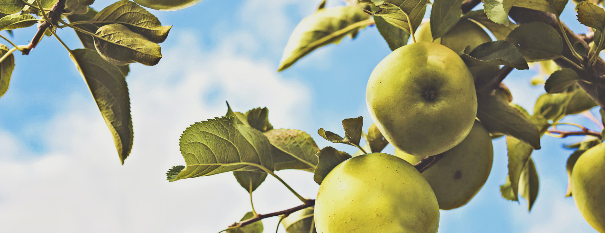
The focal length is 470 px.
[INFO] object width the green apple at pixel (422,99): 6.9 cm
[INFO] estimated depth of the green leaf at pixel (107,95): 33.8 cm
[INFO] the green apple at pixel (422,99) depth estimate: 28.4 cm
